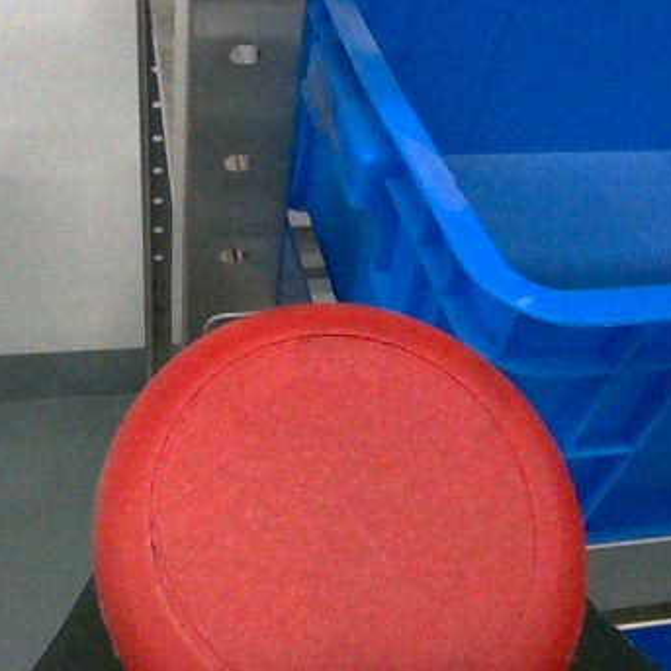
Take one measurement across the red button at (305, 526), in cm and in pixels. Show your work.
Real size ≈ 3.7 cm
Edges: (94, 526), (581, 526)
Apparent size = 581 - 94 = 487 px
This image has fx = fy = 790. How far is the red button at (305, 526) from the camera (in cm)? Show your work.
Distance from the camera = focal length · real size / apparent size = 790 · 3.7 / 487 = 6.0 cm
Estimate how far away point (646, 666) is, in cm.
6.6
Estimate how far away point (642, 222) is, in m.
0.55
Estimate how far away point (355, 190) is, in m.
0.32
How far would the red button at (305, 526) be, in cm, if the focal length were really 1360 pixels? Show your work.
Distance from the camera = focal length · real size / apparent size = 1360 · 3.7 / 487 = 10.3 cm
